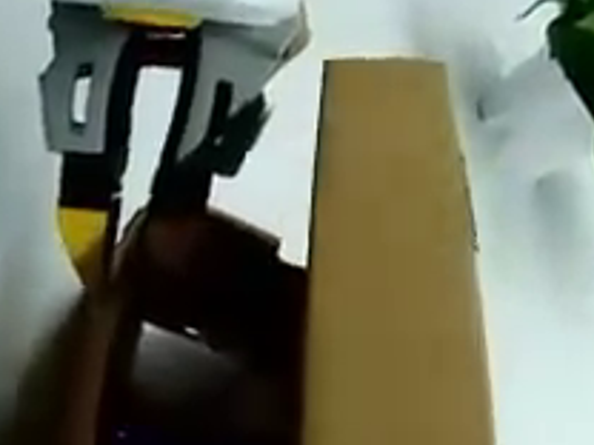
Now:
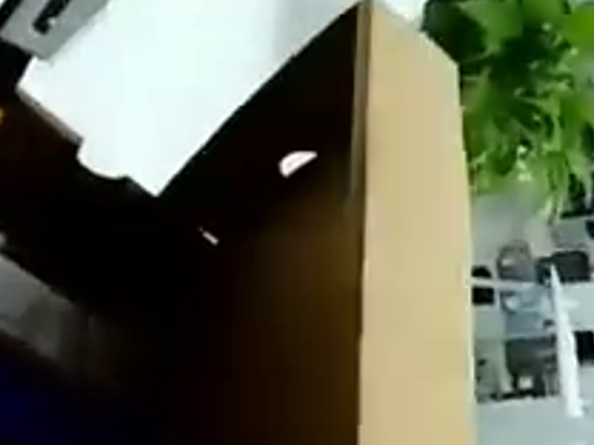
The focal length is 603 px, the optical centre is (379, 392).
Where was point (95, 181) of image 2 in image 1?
[287, 271]
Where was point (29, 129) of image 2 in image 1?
[225, 238]
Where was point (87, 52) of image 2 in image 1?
[259, 157]
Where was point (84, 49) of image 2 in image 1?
[256, 155]
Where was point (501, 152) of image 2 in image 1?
out of view
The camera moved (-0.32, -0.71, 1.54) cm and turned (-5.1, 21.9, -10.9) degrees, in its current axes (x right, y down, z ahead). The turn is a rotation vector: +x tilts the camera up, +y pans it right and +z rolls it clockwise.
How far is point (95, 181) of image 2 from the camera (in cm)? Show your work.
Match in image 1: (287, 271)
Lens distortion: too large to triangulate
Depth ≈ 23.1 cm
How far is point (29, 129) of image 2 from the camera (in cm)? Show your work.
Match in image 1: (225, 238)
Lens distortion: too large to triangulate
Depth ≈ 19.2 cm
